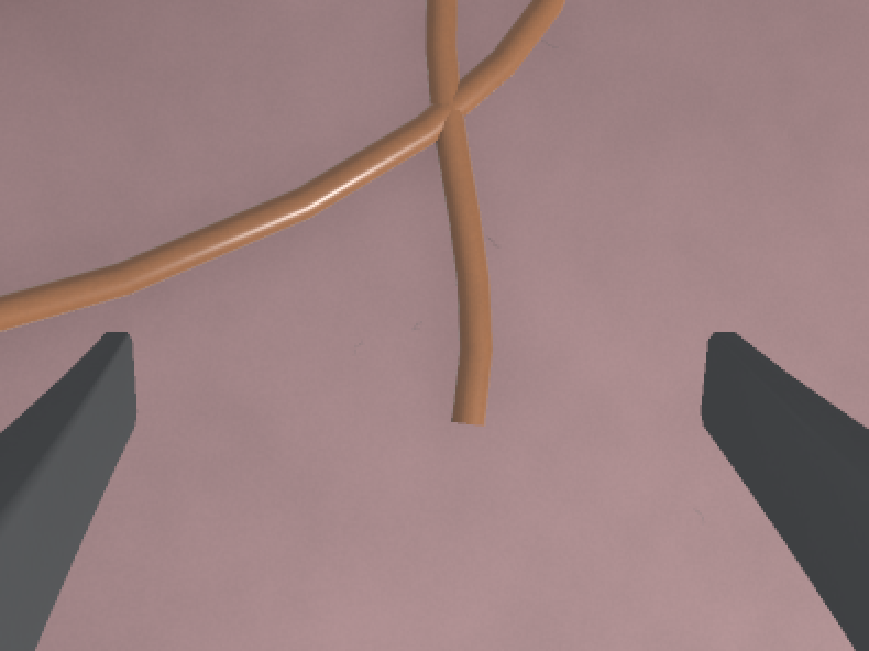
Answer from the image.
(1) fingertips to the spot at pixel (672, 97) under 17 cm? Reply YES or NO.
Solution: YES
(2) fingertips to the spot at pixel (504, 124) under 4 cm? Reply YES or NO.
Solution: NO
